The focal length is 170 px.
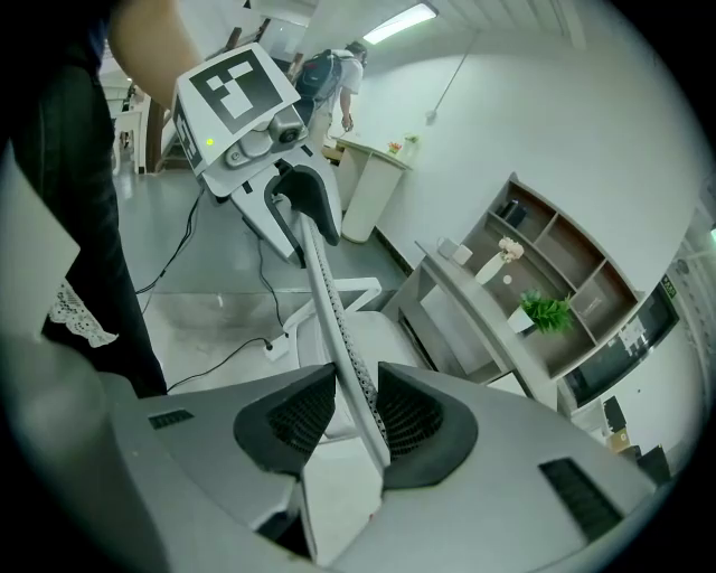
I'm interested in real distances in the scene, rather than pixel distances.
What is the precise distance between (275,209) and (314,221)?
5.7 centimetres

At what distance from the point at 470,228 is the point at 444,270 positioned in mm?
546

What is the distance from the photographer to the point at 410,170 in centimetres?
135.7

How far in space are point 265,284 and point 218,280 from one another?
9.21 inches

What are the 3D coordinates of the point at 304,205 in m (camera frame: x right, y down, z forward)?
(-0.063, -0.092, 0.183)

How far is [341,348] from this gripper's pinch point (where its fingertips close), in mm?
13

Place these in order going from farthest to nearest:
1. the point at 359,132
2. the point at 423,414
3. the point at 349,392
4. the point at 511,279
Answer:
the point at 359,132, the point at 511,279, the point at 349,392, the point at 423,414

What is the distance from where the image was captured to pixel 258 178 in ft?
0.384

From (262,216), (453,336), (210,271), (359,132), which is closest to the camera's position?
(262,216)

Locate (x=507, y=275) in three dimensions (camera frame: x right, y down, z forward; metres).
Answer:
(0.860, -0.046, 0.790)

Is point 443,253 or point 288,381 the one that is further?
point 443,253

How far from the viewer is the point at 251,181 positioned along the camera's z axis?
0.373ft

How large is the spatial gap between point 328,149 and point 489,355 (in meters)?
2.185

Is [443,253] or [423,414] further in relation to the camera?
[443,253]

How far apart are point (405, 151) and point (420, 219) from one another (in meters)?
0.708

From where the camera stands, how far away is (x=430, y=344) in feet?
3.134

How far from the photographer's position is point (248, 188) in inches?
4.51

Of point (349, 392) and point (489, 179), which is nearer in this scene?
point (349, 392)

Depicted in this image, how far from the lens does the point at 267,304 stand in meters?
0.779

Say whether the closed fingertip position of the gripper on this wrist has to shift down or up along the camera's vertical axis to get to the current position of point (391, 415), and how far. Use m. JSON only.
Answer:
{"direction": "down", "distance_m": 0.025}

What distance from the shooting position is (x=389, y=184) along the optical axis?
120.5cm

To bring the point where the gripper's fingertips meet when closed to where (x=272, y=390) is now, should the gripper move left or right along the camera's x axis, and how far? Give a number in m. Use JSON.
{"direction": "left", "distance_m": 0.030}

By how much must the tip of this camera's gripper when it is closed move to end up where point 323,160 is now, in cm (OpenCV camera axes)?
(-3.0, -18.2, 4.5)

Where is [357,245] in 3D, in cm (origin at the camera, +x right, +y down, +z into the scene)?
(-1.2, -34.1, 148.2)

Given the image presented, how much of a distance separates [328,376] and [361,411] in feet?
0.108

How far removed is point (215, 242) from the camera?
31.74 inches

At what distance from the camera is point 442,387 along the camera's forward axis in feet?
0.209
